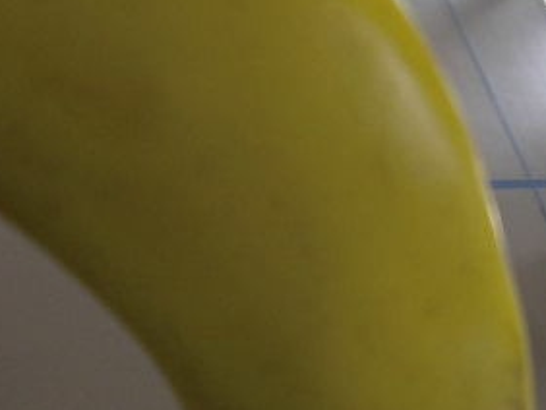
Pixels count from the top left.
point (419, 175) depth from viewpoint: 10.0 cm
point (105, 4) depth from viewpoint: 8.2 cm
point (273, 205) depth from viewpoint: 9.3 cm
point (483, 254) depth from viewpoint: 10.7 cm
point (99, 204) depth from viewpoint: 9.4 cm
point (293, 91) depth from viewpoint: 9.1 cm
